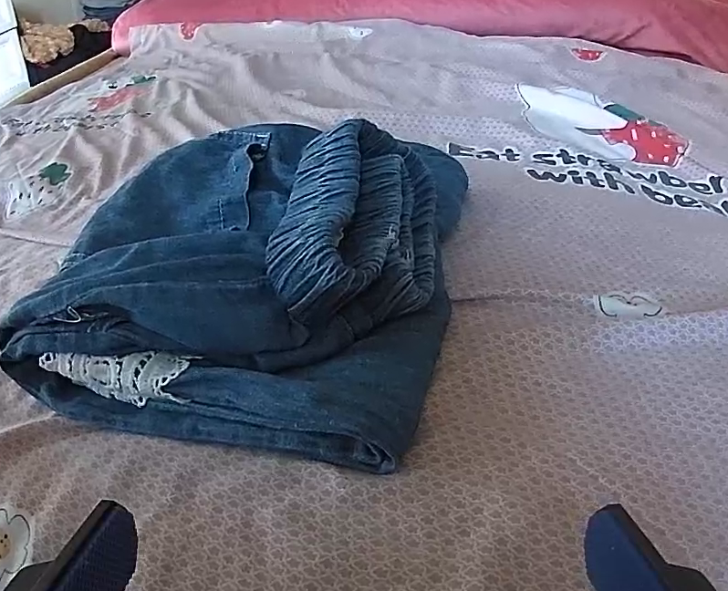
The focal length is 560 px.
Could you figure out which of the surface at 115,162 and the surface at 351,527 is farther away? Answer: the surface at 115,162
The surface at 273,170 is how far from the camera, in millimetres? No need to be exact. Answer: 258 millimetres
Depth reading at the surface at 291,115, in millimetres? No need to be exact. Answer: 479 millimetres
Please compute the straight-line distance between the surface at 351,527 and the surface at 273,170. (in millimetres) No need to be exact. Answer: 167 millimetres
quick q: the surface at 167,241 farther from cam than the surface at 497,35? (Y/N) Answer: N
